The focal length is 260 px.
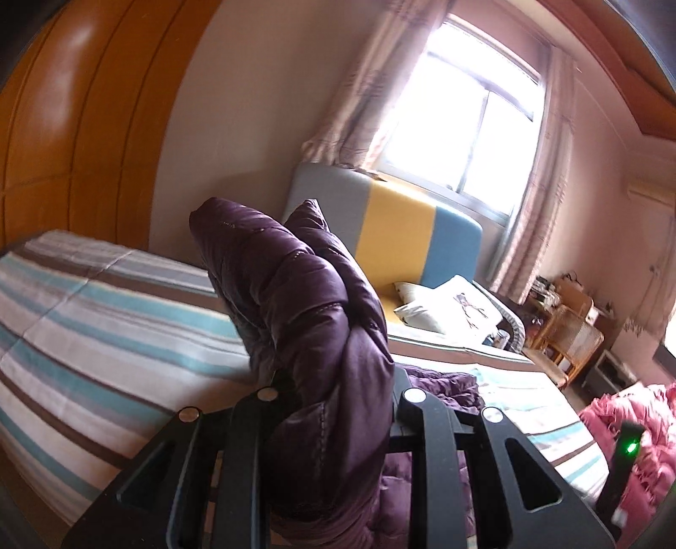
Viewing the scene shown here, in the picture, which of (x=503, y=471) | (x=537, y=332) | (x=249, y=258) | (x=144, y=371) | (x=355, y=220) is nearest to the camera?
(x=503, y=471)

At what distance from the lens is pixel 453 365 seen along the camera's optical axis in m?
0.457

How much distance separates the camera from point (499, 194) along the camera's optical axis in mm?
1531

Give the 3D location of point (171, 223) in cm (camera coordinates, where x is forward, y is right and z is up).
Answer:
(134.6, -103.4, 36.9)

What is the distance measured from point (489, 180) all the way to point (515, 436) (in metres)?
1.912

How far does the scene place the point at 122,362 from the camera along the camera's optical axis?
234 mm

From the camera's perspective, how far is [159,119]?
3.284ft

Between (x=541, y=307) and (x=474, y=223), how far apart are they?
2.868ft

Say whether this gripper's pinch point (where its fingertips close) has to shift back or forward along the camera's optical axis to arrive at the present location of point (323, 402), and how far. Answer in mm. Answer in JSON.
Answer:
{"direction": "back", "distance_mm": 59}

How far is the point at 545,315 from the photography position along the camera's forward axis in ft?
4.653

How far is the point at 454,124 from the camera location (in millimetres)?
1339

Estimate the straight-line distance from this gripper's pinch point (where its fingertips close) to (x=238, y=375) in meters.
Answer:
0.233

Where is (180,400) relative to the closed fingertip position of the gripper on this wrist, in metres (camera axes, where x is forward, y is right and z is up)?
(0.103, -0.180, -0.099)

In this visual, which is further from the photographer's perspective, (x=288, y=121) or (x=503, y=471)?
(x=288, y=121)

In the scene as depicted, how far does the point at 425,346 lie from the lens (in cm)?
49.6

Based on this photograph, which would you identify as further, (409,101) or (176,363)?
(409,101)

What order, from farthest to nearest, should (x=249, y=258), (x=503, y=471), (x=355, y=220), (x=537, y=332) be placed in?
(x=537, y=332) > (x=355, y=220) > (x=249, y=258) > (x=503, y=471)

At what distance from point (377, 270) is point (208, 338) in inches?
38.42

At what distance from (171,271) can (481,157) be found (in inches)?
72.29

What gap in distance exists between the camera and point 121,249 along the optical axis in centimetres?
45.2

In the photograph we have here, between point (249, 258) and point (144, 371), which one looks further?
point (144, 371)

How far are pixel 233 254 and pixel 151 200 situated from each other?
67.00 inches

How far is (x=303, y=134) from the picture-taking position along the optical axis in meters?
1.239

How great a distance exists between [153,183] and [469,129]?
2.068 m

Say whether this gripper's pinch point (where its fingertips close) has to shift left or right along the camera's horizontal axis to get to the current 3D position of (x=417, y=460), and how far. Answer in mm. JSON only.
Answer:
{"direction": "right", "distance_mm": 22}

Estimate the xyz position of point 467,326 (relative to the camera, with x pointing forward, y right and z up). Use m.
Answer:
(0.860, 0.473, -0.161)

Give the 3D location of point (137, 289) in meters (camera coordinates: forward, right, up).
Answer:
(0.370, -0.367, -0.013)
